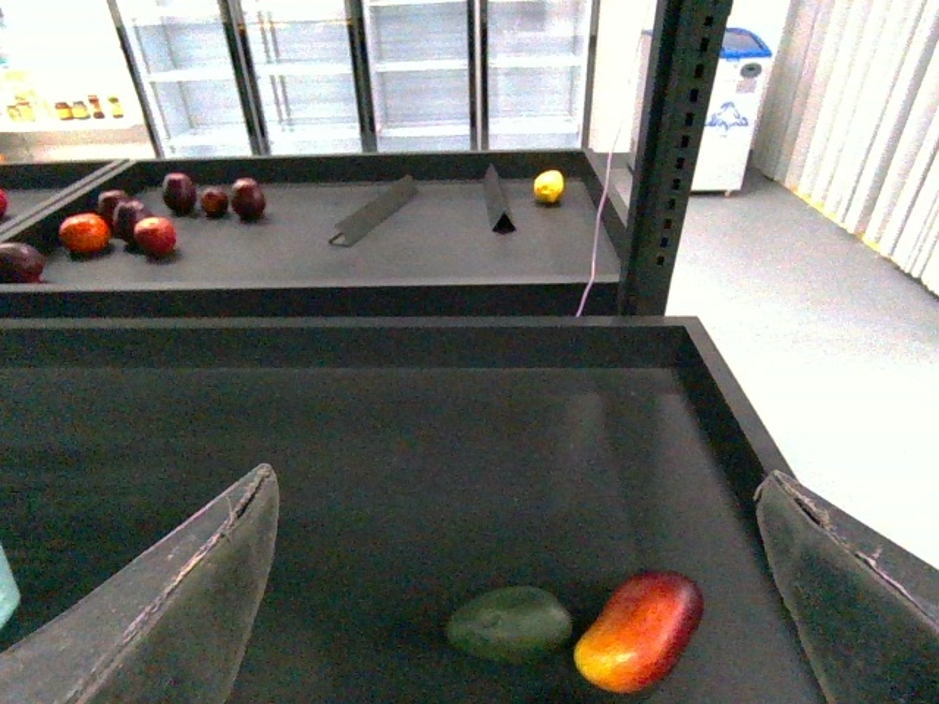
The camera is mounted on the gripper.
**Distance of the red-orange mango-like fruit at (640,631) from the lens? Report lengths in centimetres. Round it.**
44 centimetres

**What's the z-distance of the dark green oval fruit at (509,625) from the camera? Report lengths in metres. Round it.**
0.45 metres

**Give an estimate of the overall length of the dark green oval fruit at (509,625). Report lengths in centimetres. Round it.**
10 centimetres

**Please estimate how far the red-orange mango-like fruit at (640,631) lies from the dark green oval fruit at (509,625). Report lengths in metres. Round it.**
0.10 metres

